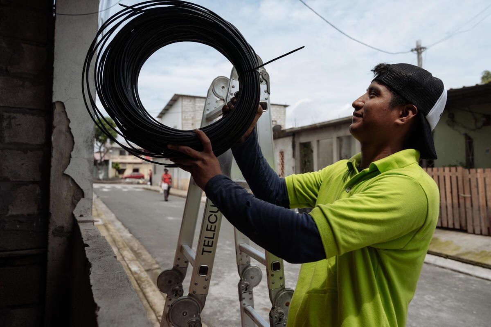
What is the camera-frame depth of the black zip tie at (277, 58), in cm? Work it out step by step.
Edge pixels: (253, 69), (304, 46)
True size across the view ≈ 22.8 cm
Apparent size = √((304 − 253)² + (69 − 46)²) = 56 px
Focal length ≈ 360 px
Depth = focal length × true size / apparent size = 360 × 22.8 / 56 = 146.6 cm
